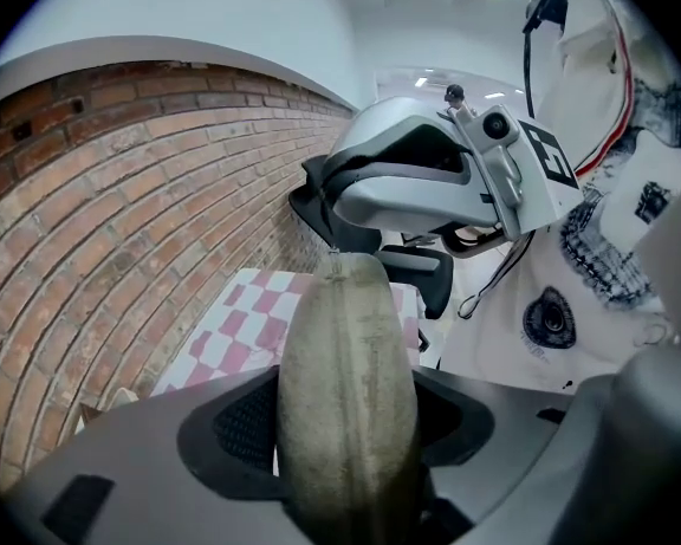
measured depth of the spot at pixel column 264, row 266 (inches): 29.8
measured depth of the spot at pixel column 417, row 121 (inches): 2.9
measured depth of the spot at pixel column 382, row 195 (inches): 2.5
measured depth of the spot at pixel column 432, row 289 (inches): 31.3
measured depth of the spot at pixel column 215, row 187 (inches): 18.3
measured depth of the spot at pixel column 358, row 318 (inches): 3.3
